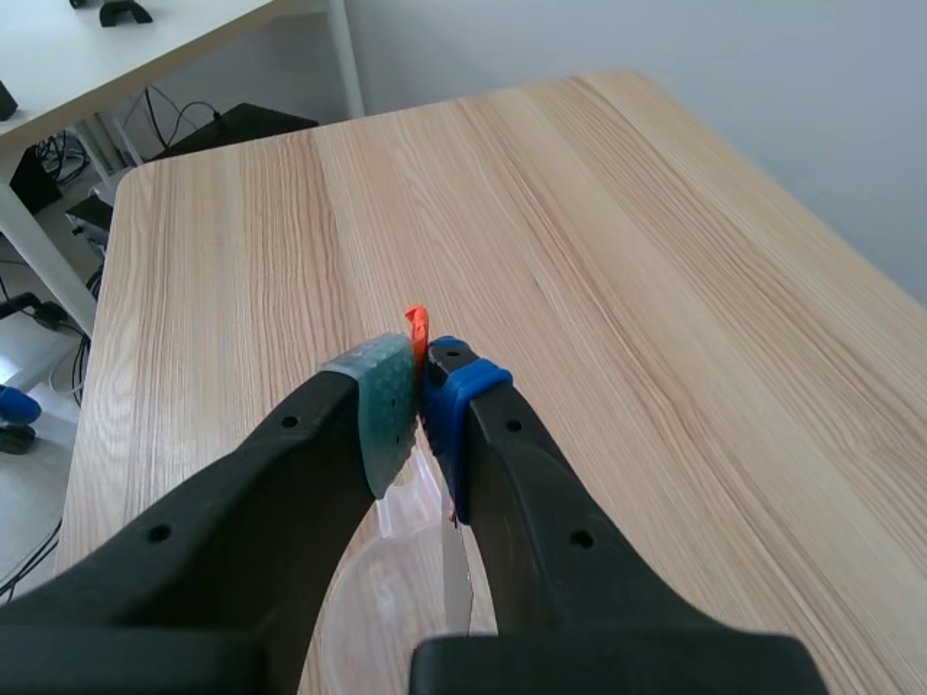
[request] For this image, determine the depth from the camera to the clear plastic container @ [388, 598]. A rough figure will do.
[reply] About 30 cm.
